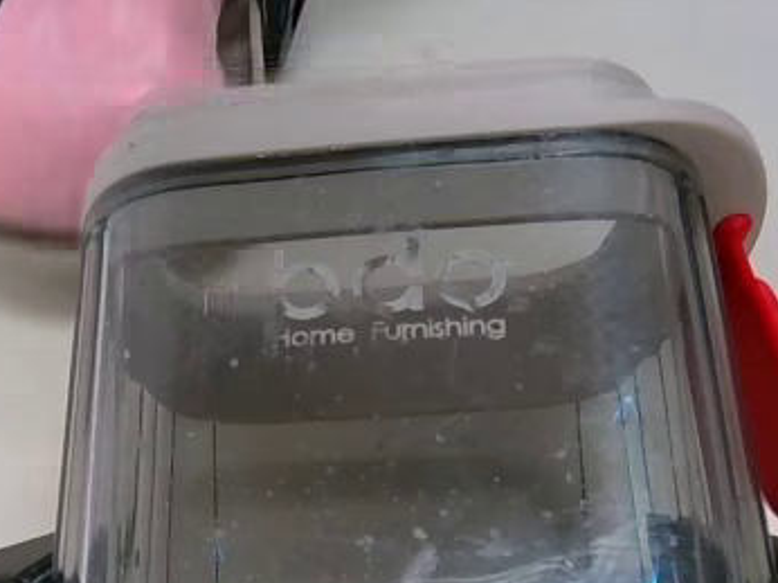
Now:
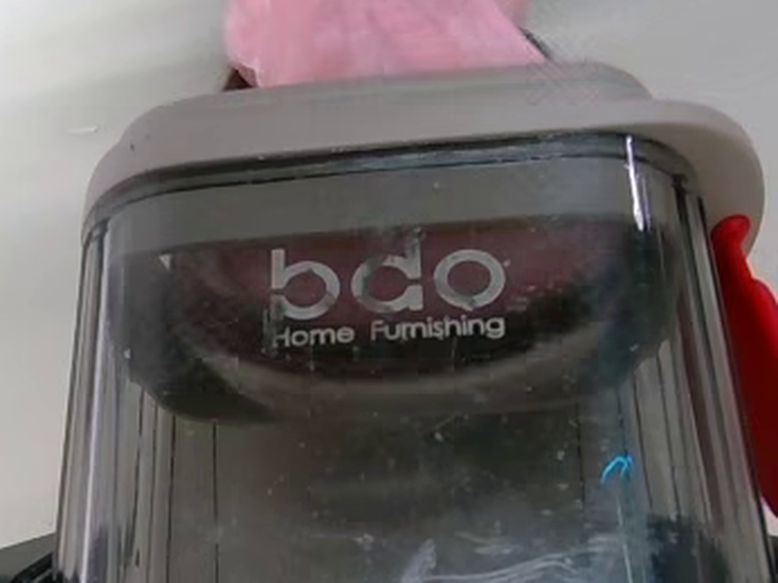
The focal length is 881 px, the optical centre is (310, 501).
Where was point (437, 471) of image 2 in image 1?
moved
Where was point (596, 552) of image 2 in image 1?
moved
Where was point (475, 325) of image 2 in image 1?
moved
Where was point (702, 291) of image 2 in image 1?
on the gripper
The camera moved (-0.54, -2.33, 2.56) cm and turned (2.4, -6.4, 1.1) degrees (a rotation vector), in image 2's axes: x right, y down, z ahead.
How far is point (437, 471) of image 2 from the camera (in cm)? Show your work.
Same point in image 1: it moved, so can't triangulate
Depth ≈ 8.2 cm
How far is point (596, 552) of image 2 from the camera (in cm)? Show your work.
Same point in image 1: it moved, so can't triangulate
Depth ≈ 7.7 cm
